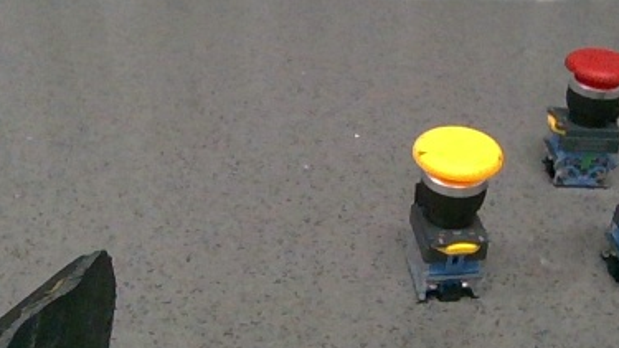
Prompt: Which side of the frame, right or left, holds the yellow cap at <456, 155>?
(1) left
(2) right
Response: (2)

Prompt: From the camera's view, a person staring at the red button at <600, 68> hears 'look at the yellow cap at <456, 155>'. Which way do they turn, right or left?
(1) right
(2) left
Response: (2)

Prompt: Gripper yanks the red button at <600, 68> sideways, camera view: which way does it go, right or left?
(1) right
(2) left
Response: (2)

